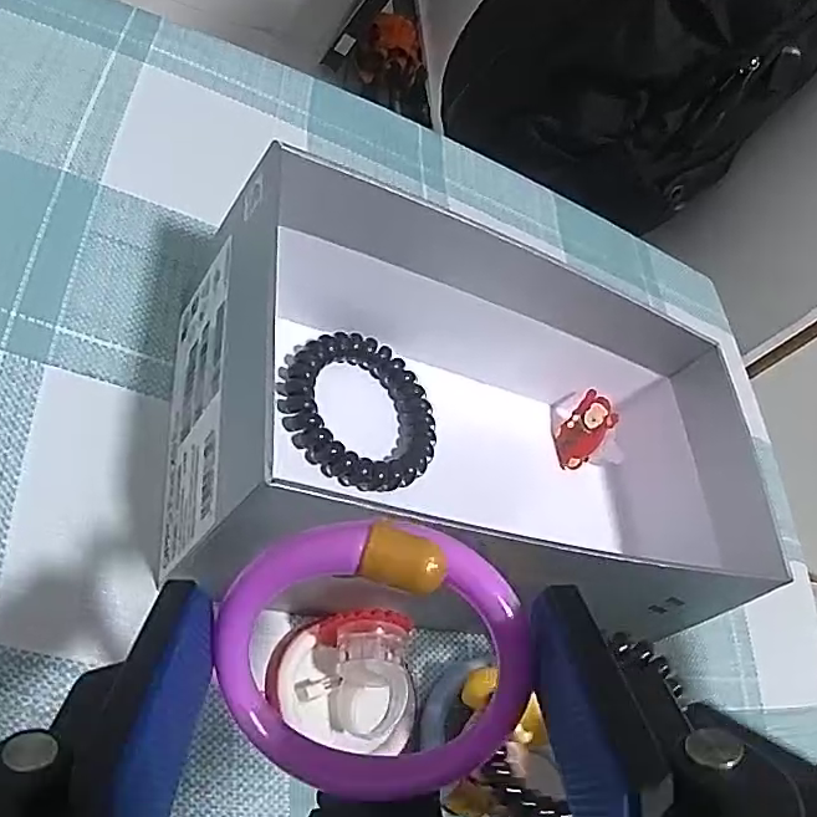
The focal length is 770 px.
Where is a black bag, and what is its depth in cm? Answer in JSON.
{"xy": [649, 26], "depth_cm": 45.3}
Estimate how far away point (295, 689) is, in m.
0.18
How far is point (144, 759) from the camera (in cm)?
8.1
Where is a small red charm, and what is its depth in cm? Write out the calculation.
Location: (593, 419)
Edge pixels: (558, 459), (608, 401)
Size in the image = √((608 - 558)² + (459 - 401)²) = 77 px
Actual size ≈ 2.9 cm
Depth = focal length × actual size / size in the image = 770 × 2.9 / 77 = 29.0 cm
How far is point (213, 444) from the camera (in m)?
0.16
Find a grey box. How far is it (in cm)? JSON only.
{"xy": [663, 537], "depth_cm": 26.4}
